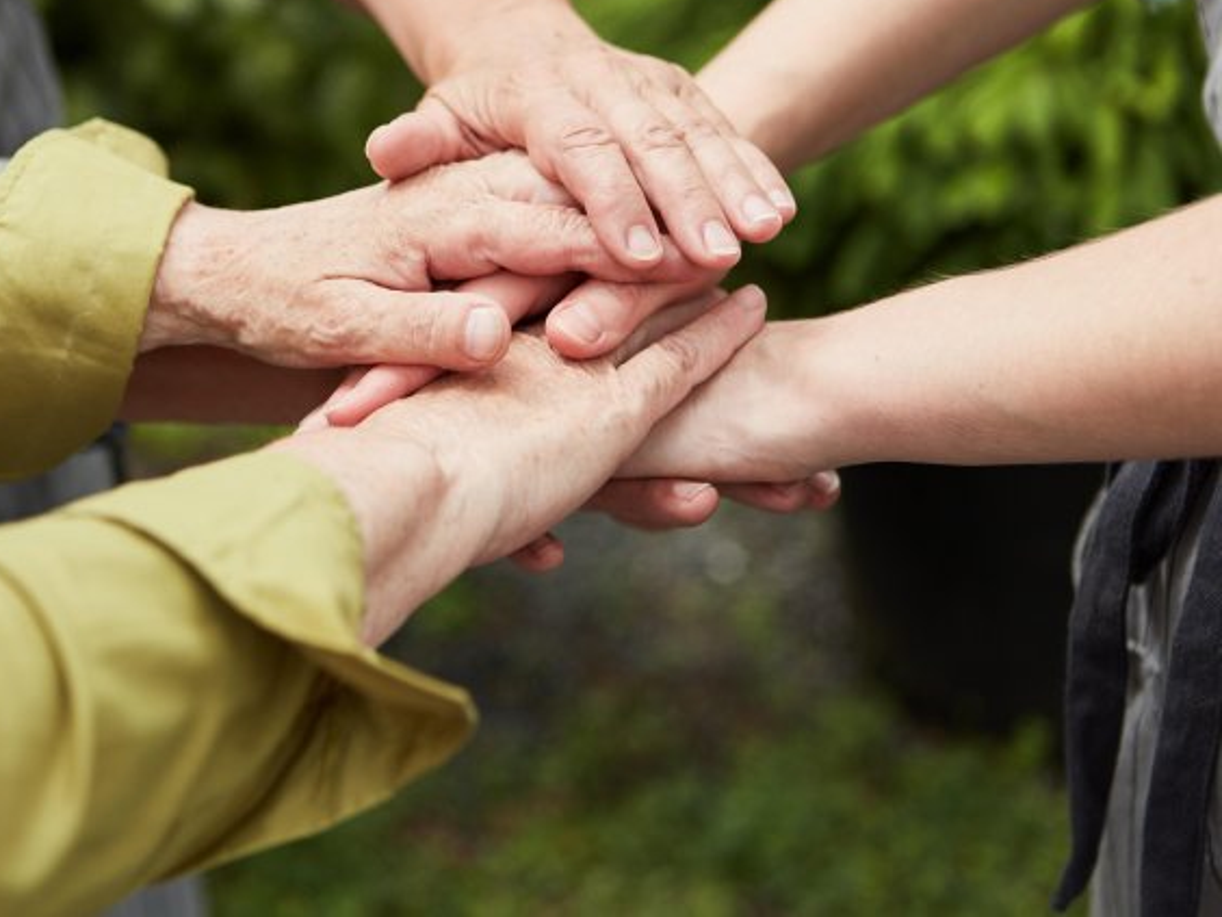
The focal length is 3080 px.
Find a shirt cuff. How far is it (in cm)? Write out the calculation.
Pixel: (306, 608)
Endpoints: (211, 465), (388, 794)
Span in the image = √((388 - 211)² + (794 - 465)²) = 374 px
Physical span ≈ 12.0 cm
Depth = focal length · physical span / span in the image = 3080 · 12.0 / 374 = 98.8 cm
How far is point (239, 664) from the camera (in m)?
0.967
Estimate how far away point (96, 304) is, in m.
1.215
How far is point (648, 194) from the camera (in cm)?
128.5
